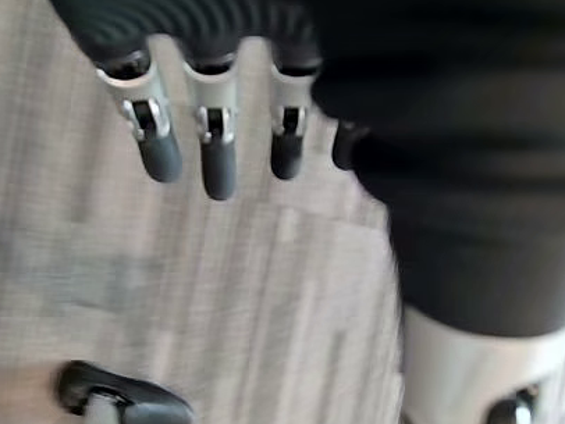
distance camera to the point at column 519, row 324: 69 mm
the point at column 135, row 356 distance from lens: 563 mm
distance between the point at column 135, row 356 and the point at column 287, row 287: 250 mm
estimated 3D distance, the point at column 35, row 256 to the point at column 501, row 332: 559 mm
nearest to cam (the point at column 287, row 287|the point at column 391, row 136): The point at column 391, row 136
